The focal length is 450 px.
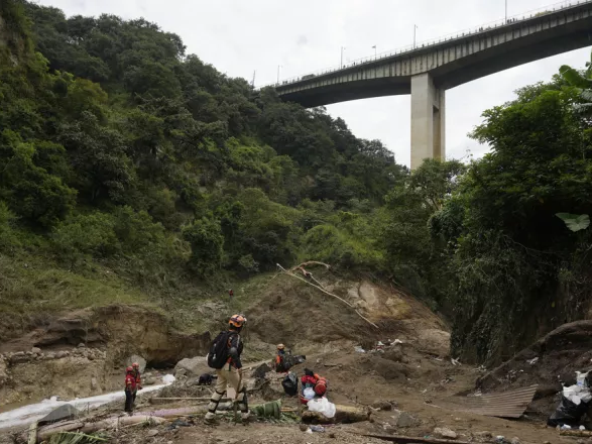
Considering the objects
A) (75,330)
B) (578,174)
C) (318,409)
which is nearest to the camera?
(318,409)

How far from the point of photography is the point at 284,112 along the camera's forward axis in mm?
51172

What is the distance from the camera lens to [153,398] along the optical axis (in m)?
10.6

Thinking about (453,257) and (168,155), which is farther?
(168,155)

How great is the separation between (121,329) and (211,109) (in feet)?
89.5

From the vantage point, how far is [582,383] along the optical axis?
24.5 feet

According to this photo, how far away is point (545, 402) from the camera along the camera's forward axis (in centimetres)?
828

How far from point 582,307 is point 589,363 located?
11.4 ft

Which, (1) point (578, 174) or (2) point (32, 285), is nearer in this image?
(1) point (578, 174)

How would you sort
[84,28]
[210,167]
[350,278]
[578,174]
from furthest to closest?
[84,28], [210,167], [350,278], [578,174]

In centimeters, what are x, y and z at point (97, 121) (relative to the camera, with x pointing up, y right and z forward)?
(623, -1232, 2747)

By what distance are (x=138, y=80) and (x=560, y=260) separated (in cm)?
3609

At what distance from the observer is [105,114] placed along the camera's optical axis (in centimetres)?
2938

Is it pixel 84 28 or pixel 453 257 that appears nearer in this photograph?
pixel 453 257

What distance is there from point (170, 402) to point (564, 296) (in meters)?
10.3

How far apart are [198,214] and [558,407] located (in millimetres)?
25385

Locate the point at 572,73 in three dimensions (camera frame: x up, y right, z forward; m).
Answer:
(4.37, 8.11, 13.47)

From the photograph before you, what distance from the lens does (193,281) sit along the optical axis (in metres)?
25.5

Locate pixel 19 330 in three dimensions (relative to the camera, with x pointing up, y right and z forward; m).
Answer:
(-3.71, -9.45, 15.06)

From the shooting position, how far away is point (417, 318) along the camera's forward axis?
1105 inches

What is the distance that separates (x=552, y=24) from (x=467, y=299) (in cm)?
3010

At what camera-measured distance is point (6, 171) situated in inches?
797

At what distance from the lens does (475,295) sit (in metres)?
17.0
